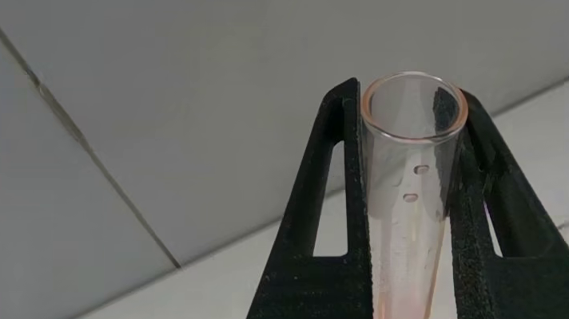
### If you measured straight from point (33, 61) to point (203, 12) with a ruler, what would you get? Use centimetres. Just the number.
9.1

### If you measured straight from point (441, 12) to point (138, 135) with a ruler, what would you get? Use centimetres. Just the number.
22.2

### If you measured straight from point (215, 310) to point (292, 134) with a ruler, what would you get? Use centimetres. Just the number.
14.5

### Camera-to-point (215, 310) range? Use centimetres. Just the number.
40.6

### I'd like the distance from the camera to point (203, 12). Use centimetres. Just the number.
29.6

